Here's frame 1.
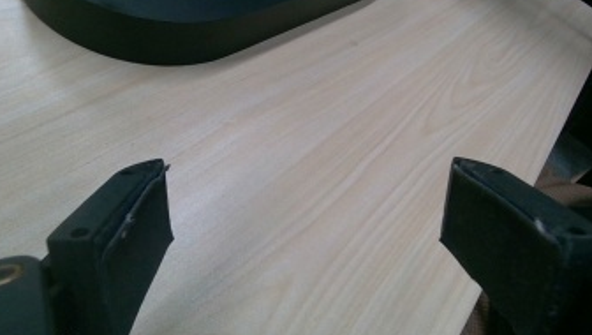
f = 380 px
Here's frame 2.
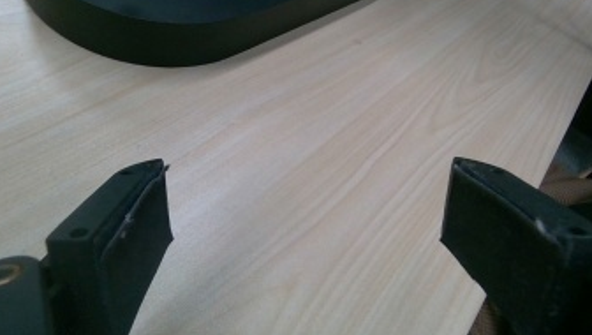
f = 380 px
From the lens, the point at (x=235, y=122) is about 197 millimetres away.
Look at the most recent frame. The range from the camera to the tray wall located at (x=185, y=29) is 184 millimetres.
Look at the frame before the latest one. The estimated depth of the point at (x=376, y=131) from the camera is 232 millimetres.
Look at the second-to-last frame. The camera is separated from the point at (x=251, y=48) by 232 millimetres.
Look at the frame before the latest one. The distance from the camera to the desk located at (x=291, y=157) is 198 millimetres.
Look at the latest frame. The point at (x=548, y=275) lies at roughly 69 millimetres from the camera.
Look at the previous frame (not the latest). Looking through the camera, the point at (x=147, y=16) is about 215 millimetres away.
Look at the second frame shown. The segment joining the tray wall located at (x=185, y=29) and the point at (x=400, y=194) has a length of 140 millimetres.
